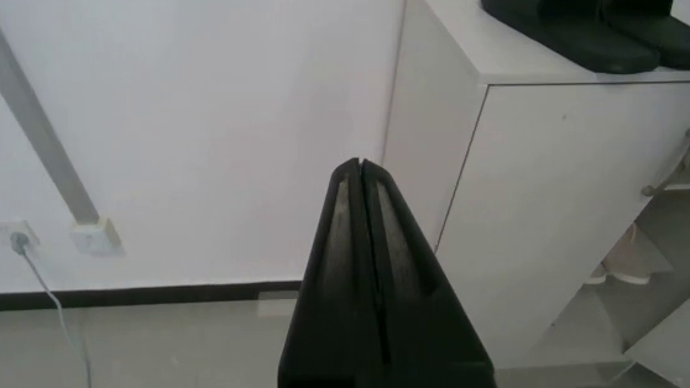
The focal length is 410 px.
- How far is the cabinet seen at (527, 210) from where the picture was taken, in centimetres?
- ~41.9cm.
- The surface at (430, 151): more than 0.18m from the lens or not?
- Yes.
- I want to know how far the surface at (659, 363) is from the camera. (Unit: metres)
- ~0.741m.
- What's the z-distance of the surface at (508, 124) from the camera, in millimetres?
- ~332mm.
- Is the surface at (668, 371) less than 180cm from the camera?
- Yes.
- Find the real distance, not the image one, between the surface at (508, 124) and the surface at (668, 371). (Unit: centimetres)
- ~70.7cm.
